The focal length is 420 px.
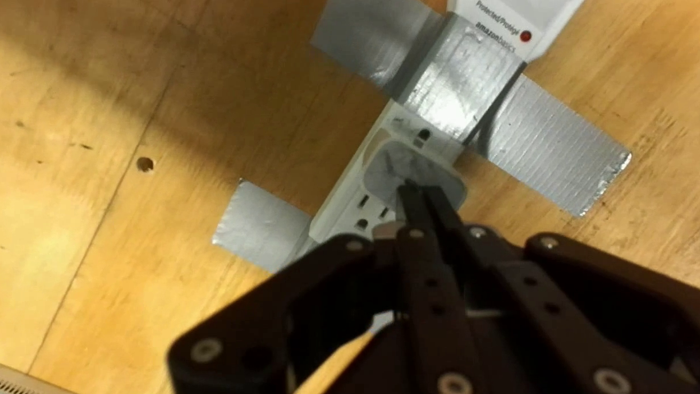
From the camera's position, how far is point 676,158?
23.8 centimetres

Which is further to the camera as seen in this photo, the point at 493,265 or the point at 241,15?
the point at 241,15

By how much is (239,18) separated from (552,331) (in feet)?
0.694

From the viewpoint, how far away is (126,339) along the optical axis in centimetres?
29.3

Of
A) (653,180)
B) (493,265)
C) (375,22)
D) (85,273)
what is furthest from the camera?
(85,273)

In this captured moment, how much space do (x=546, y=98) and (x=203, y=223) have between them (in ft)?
0.702

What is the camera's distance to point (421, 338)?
75 mm

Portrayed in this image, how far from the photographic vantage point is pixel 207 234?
265 millimetres

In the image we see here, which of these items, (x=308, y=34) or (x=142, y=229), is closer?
(x=308, y=34)

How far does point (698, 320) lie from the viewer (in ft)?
0.281

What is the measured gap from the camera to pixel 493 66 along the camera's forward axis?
201 millimetres

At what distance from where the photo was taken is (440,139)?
0.214m

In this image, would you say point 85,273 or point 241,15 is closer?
point 241,15

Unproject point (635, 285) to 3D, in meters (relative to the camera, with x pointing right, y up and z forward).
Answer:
(0.067, -0.021, 0.097)

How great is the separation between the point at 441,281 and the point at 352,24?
0.562 feet

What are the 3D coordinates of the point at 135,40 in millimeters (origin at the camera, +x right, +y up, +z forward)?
(-115, 84, 228)

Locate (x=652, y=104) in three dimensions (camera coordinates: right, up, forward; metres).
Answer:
(0.166, 0.051, 0.229)

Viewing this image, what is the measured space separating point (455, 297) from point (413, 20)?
17.6cm

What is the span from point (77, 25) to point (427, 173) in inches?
7.89

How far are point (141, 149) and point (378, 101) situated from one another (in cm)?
14.1

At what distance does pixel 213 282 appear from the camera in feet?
0.907

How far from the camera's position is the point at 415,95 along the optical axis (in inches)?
8.22

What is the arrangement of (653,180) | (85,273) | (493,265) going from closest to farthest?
(493,265), (653,180), (85,273)
